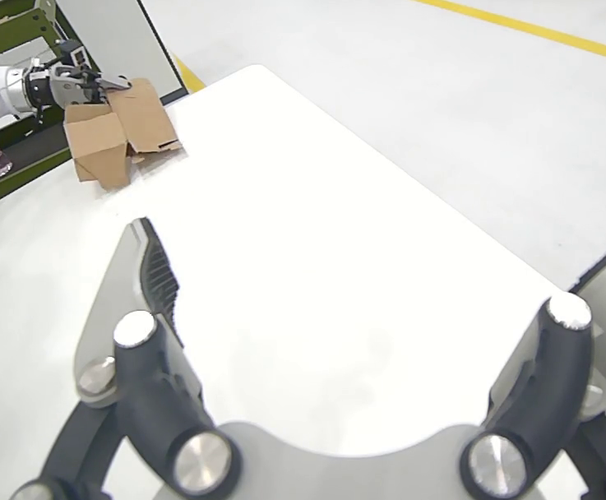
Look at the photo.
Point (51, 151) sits 108 centimeters from the camera.
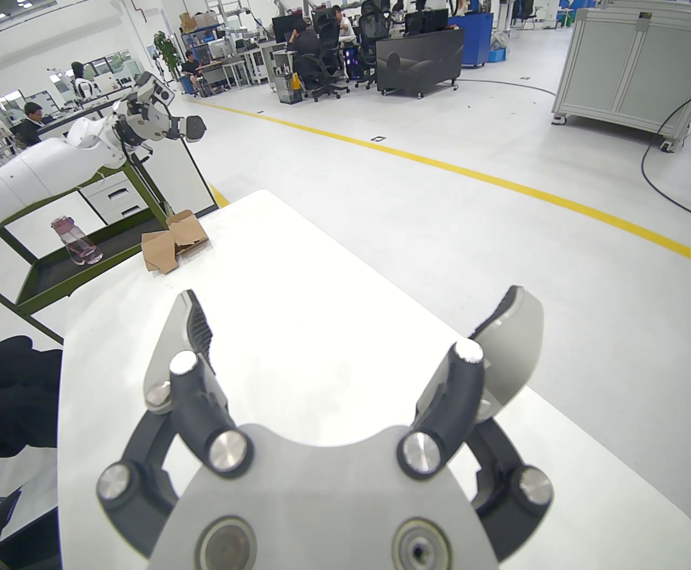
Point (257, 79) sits 421 centimeters from the camera.
